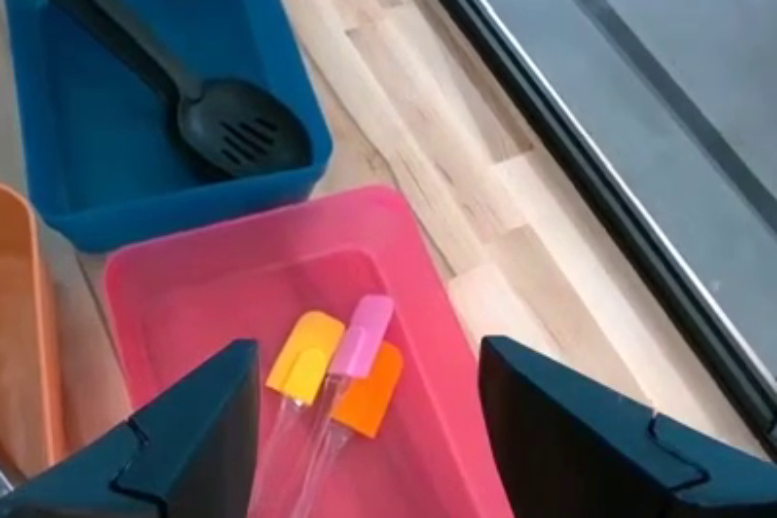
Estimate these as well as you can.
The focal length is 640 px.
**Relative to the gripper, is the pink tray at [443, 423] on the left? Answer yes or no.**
no

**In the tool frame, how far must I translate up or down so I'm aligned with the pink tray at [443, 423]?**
down by 0.182 metres

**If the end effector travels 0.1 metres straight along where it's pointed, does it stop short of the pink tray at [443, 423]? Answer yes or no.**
yes

